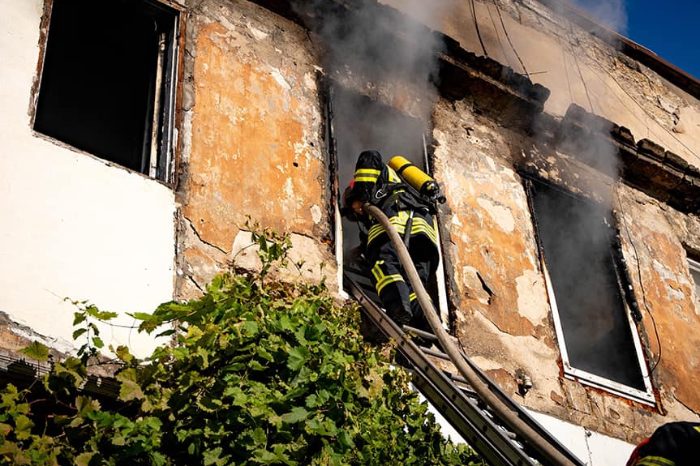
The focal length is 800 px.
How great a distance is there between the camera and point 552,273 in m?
7.99

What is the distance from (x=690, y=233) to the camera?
333 inches

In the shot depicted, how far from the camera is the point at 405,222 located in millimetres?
5716

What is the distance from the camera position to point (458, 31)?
8.10 metres

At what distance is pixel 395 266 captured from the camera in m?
5.50

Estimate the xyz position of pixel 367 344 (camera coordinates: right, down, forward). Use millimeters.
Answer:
(105, 675, 4865)

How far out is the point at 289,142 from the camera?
569cm

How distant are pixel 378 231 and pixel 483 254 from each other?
118 centimetres

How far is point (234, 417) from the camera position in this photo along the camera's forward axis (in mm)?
3445

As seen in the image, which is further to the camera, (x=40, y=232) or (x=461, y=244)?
(x=461, y=244)

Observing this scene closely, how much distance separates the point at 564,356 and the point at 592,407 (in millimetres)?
435

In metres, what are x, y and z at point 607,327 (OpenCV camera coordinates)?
(2.45, 0.90, 7.48)

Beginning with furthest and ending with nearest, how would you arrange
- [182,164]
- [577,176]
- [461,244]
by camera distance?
[577,176]
[461,244]
[182,164]

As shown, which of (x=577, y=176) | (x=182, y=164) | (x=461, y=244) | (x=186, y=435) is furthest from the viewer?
(x=577, y=176)

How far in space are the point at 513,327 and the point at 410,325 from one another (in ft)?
2.86

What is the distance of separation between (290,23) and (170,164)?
1.94 metres

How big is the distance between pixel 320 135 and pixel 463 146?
1591 millimetres

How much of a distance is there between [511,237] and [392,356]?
2.25 meters

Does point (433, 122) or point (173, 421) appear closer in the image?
point (173, 421)

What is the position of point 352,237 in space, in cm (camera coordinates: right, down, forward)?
(3, 5, 880)

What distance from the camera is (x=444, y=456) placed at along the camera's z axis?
13.9 feet

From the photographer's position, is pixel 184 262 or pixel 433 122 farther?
pixel 433 122

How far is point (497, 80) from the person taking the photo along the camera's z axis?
24.1ft
